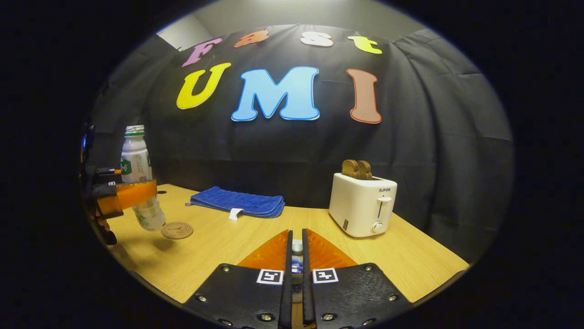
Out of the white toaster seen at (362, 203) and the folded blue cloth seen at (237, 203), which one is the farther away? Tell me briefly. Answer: The folded blue cloth is deeper.
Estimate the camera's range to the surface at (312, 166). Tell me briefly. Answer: The depth is 21 inches.
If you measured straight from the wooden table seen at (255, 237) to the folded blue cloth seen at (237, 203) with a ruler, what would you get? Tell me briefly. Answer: The distance is about 8 inches.
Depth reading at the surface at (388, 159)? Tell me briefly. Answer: Depth: 20 inches.
